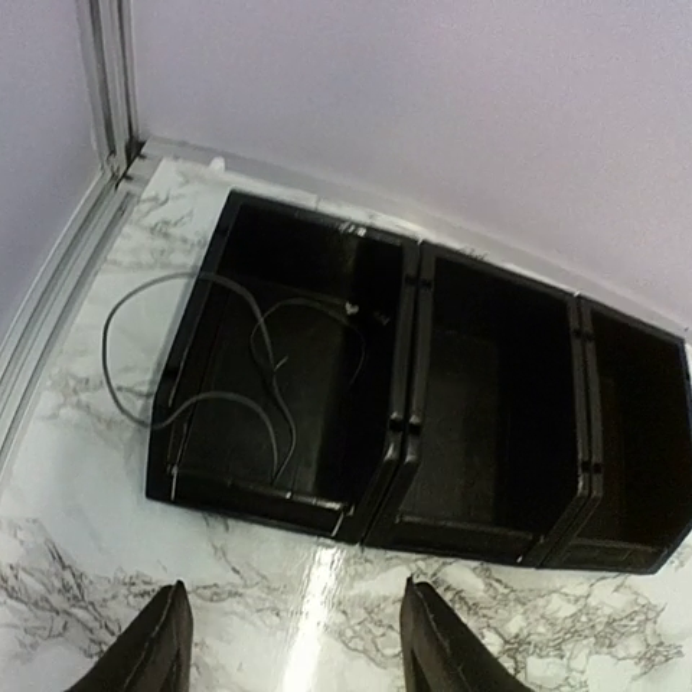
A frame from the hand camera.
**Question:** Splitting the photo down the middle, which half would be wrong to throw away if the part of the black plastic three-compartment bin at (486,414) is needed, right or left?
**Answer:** Right

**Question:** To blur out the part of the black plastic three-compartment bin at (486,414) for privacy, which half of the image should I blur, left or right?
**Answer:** Right

